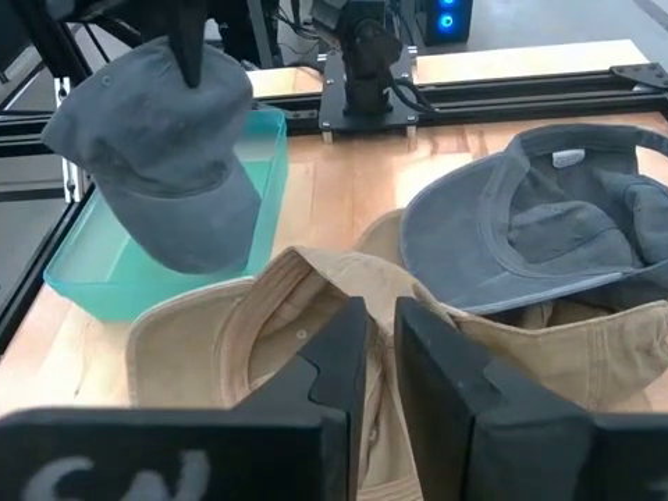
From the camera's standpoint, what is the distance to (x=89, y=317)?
1.455 ft

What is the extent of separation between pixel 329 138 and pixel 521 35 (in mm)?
2331

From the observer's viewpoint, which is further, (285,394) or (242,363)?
(242,363)

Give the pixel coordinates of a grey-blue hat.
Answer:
[167, 139]

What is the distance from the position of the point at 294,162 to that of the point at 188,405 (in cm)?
32.8

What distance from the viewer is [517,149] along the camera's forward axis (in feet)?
1.449

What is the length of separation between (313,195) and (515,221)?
0.744 ft

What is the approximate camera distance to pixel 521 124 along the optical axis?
1.857 ft

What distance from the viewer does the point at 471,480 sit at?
64mm

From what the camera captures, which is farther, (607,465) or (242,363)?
(242,363)

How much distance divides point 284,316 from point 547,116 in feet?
1.402

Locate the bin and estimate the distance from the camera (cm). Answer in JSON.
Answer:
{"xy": [106, 265], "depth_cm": 48.3}

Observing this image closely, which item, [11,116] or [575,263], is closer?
[575,263]

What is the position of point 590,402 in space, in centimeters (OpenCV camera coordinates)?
(17.2, 10.2, 29.8)

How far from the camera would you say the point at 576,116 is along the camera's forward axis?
558 mm

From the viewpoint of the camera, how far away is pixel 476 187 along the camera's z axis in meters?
0.438

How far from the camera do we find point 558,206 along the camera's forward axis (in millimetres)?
412

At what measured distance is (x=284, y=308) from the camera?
1.208 ft

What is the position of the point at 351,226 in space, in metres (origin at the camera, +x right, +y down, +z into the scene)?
(0.019, -0.027, 0.494)
